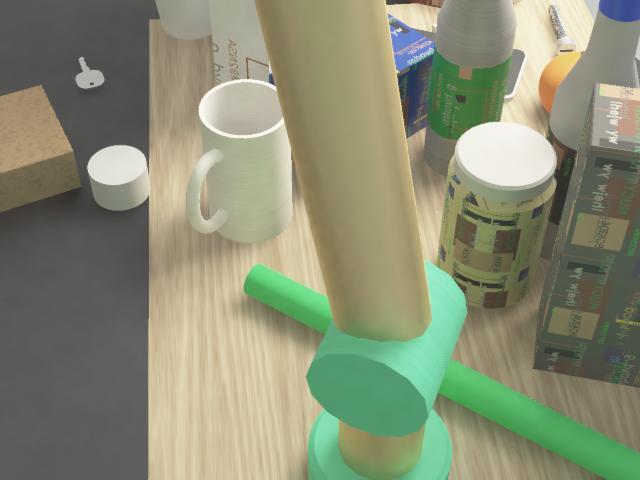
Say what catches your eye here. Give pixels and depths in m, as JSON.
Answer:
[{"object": "key", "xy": [89, 78], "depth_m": 0.949}, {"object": "cap", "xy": [119, 177], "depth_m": 0.822}]

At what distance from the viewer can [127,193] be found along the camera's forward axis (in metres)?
0.83

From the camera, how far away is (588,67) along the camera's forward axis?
27.04 inches

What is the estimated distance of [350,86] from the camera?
427 millimetres

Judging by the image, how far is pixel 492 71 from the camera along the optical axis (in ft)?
2.58

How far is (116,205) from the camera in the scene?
0.83m

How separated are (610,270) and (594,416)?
0.12 metres

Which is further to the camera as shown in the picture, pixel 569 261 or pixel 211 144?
pixel 211 144

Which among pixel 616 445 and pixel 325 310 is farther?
pixel 325 310

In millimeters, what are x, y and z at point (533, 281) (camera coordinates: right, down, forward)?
(162, 32, 788)

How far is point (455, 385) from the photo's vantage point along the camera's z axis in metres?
0.70

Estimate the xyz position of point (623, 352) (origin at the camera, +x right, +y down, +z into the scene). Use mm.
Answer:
(204, 76, 697)

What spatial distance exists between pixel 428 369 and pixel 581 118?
24.9 centimetres

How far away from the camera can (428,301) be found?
54.1 cm

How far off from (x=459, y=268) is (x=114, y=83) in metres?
0.39

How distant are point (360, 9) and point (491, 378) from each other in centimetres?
38.4

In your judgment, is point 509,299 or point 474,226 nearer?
point 474,226

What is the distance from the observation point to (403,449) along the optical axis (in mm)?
611
